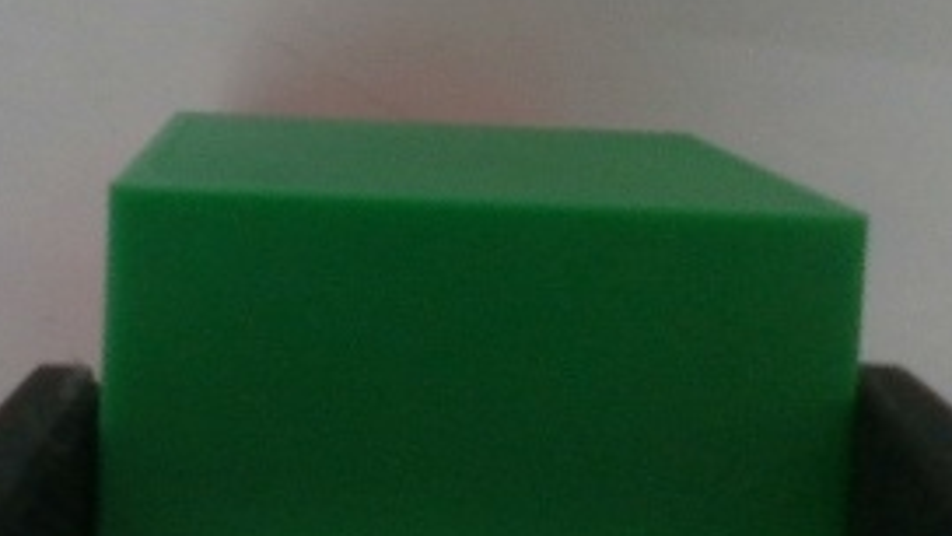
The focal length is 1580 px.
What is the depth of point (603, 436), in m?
0.114
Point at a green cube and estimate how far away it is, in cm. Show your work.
Location: (481, 341)
Edges: (104, 401), (845, 432)
Size in pixels = sqrt((845 - 104)^2 + (432 - 401)^2) = 742 px
Actual size: about 5.2 cm
Distance = focal length * actual size / size in pixels = 1580 * 5.2 / 742 = 11.1 cm
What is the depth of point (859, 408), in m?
0.112
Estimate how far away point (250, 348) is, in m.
0.112
